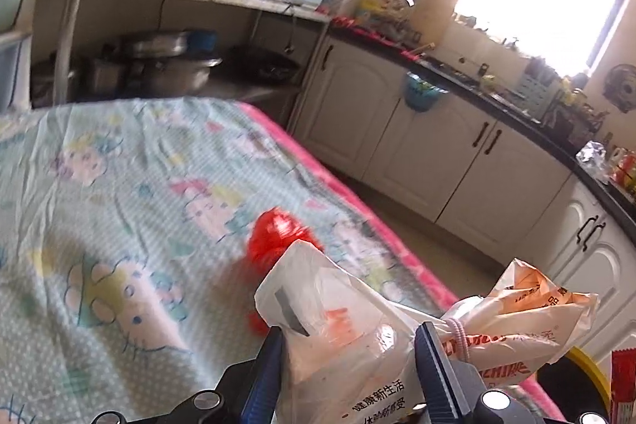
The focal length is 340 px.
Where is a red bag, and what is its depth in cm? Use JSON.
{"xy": [274, 233], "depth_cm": 29.8}
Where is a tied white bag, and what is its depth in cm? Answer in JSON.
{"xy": [348, 376], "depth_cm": 10.2}
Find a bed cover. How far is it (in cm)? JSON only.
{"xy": [76, 275], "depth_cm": 22.1}
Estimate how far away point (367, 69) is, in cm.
134.3
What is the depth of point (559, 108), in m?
1.506
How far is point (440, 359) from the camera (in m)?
0.095
